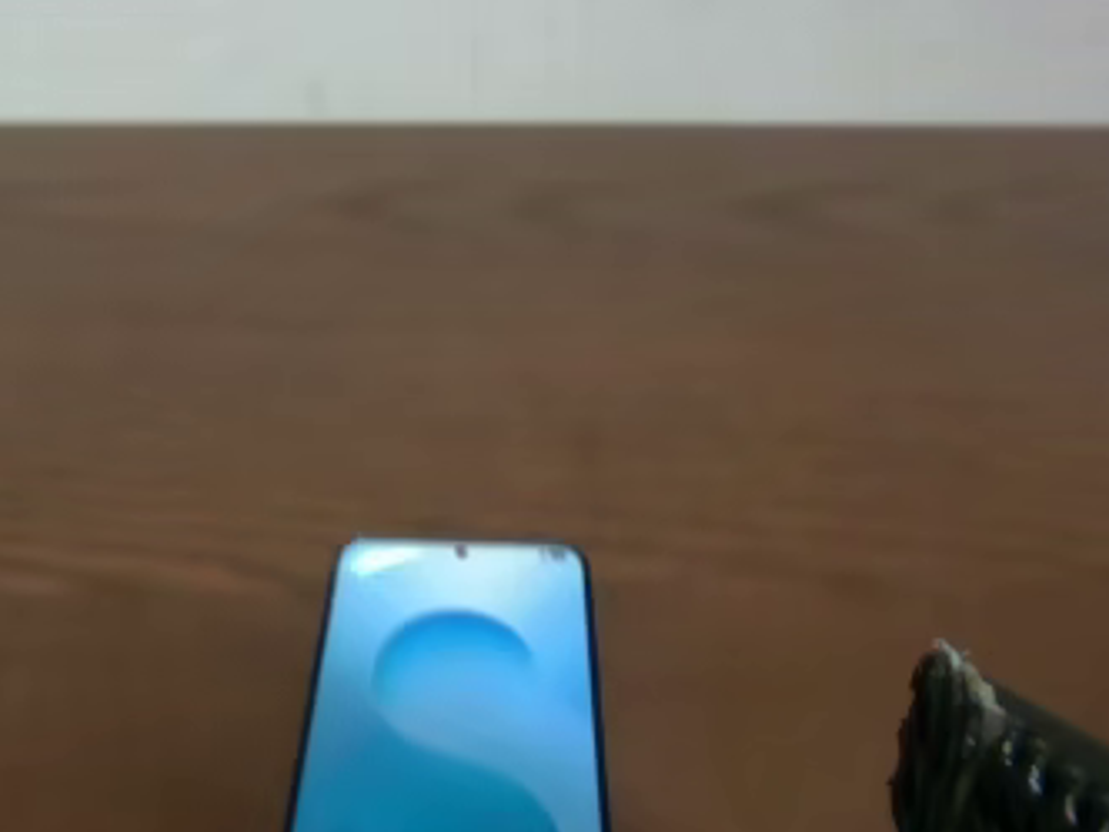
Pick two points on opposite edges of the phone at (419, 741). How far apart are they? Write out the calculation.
True size ~ 7.2 cm
Endpoints: (305, 741), (599, 741)
Size in the image = 599 - 305 = 294 px
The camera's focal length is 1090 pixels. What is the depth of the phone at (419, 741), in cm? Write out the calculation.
Distance = focal length * true size / size in the image = 1090 * 7.2 / 294 = 26.7 cm
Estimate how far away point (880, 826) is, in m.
0.26
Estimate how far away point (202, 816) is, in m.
0.26
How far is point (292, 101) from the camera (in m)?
0.60
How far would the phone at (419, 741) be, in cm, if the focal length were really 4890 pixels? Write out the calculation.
Distance = focal length * true size / size in the image = 4890 * 7.2 / 294 = 119.8 cm
